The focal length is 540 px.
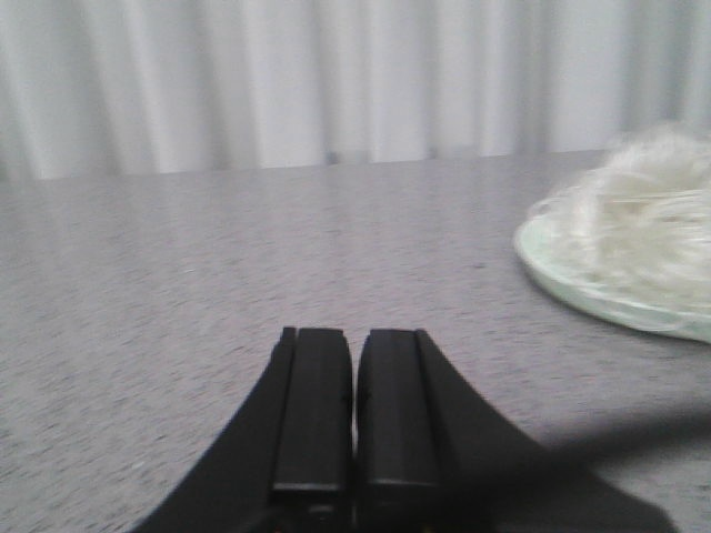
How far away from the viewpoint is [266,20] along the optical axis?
0.637 meters

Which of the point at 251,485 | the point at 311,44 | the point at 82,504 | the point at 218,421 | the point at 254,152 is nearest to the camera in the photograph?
the point at 251,485

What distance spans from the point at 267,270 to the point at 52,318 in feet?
0.461

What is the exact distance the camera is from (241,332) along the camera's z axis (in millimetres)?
320

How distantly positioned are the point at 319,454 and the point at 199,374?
222 millimetres

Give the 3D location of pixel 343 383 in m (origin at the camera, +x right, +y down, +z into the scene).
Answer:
(-0.002, 0.024, 0.094)

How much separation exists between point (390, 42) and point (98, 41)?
1.184 ft

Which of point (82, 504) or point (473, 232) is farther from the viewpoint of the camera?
point (473, 232)

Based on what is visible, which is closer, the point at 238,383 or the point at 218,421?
the point at 218,421

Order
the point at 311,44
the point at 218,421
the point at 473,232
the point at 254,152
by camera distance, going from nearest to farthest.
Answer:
the point at 218,421 < the point at 473,232 < the point at 311,44 < the point at 254,152

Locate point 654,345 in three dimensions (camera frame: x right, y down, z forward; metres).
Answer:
(0.153, 0.053, 0.282)

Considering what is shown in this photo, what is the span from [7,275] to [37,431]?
222 mm

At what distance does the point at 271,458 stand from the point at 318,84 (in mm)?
654

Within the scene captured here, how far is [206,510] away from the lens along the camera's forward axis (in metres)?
0.063

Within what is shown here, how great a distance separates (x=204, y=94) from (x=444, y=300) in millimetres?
488

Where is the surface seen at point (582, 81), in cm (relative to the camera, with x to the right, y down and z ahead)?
(28.3, -20.0, 68.6)

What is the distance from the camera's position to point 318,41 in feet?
2.195

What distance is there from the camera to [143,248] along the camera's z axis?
46.1 cm

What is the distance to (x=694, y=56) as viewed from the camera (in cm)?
67.3

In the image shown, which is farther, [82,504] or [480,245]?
[480,245]

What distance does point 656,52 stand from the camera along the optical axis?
69.6 cm

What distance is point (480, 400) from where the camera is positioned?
8.6cm

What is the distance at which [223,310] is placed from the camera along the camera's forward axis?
346 mm
